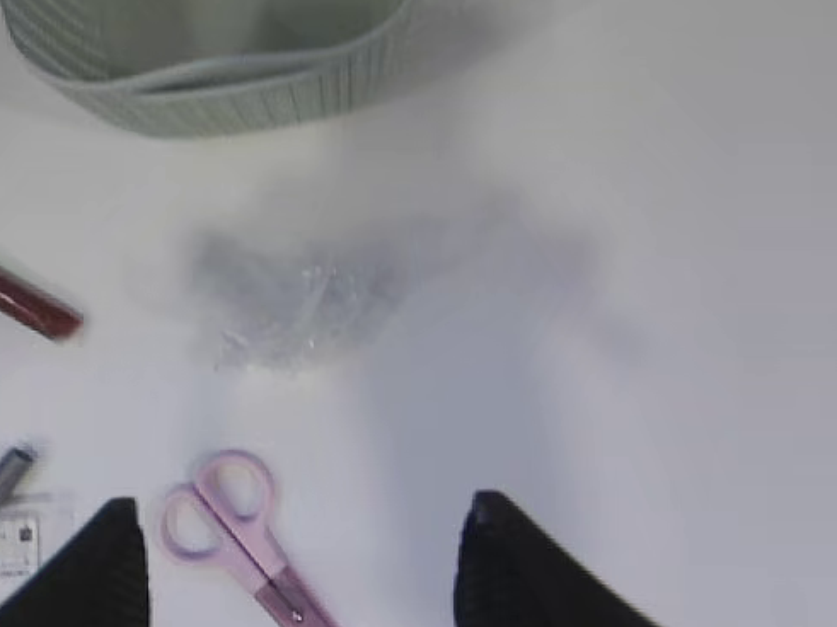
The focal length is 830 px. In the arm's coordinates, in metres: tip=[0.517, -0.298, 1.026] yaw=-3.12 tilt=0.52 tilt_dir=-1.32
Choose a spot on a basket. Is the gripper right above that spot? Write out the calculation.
Basket: at (208, 94)
Going straight down, the gripper lands at: (358, 448)
Error right in the image ≈ -0.047 m
Error up in the image ≈ 0.126 m
Image right, in the arm's axes = (cos(yaw), sin(yaw)) = (cos(-3.12), sin(-3.12)) = (-1.000, -0.022)
Image up, in the arm's axes = (-sin(yaw), cos(yaw)) = (0.022, -1.000)
Move = error right * image right + error up * image up = -0.047 * (-1.000, -0.022) + 0.126 * (0.022, -1.000) = (0.050, -0.125) m
New position = tip + move = (0.517, -0.298) + (0.050, -0.125) = (0.567, -0.423) m
Distance to move = sqrt(0.050^2 + (-0.125)^2) = 0.135 m
Lined up (within 0.02 m)? 0.135 >= 0.02, so no
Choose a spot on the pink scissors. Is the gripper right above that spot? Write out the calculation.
Pink scissors: at (270, 581)
Going straight down, the gripper lands at: (358, 448)
Error right in the image ≈ -0.036 m
Error up in the image ≈ -0.054 m
Image right, in the arm's axes = (cos(yaw), sin(yaw)) = (cos(-3.12), sin(-3.12)) = (-1.000, -0.022)
Image up, in the arm's axes = (-sin(yaw), cos(yaw)) = (0.022, -1.000)
Move = error right * image right + error up * image up = -0.036 * (-1.000, -0.022) + (-0.054) * (0.022, -1.000) = (0.035, 0.055) m
New position = tip + move = (0.517, -0.298) + (0.035, 0.055) = (0.552, -0.243) m
Distance to move = sqrt(0.035^2 + 0.055^2) = 0.065 m
Lined up (within 0.02 m)? 0.065 >= 0.02, so no
